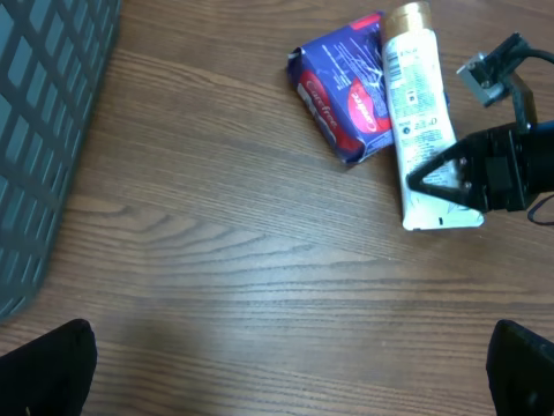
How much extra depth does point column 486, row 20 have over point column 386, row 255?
About 9.8 centimetres.

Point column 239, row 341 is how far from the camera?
I'd estimate 34.4 centimetres.

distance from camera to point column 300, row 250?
The depth is 37.2 centimetres.

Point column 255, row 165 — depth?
That's 38.5 centimetres.

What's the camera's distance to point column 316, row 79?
That's 36.0 centimetres.

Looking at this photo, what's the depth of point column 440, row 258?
39.1 centimetres, roughly.

